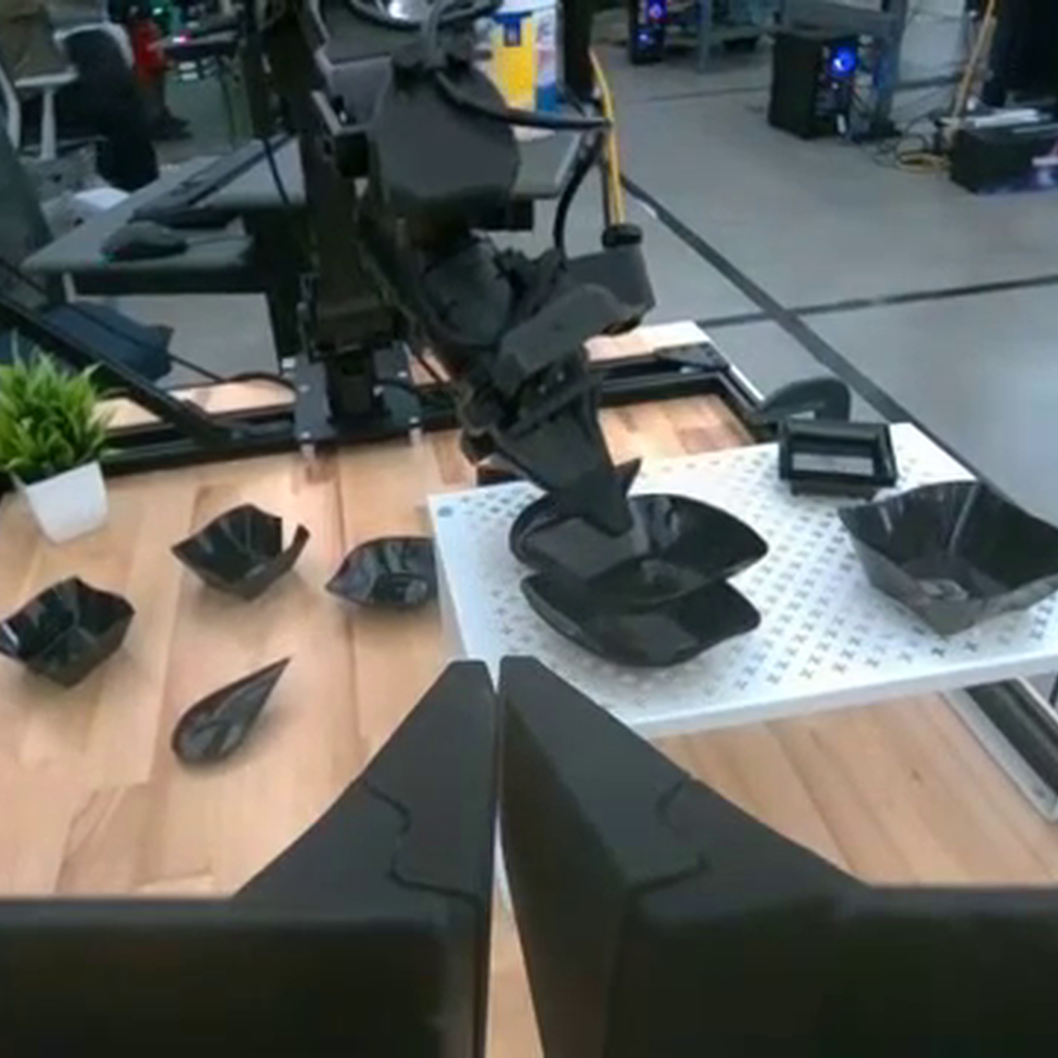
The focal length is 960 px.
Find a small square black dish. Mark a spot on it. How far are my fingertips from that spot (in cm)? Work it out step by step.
Where the fingertips would meet: pixel (497, 698), depth ≈ 10.9 cm
Small square black dish: pixel (959, 553), depth ≈ 48.1 cm
Ahead = object depth - fingertip depth = 48.1 - 10.9 = 37.2 cm
Right of the fingertips ≈ 27.1 cm
Down from the fingertips ≈ -0.9 cm
Distance = sqrt(ahead^2 + right^2 + down^2) = sqrt(37.2^2 + 27.1^2 + (-0.9)^2) = 46.0 cm
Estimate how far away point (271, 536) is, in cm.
77.0
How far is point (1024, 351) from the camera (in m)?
2.727
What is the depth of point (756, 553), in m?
0.469
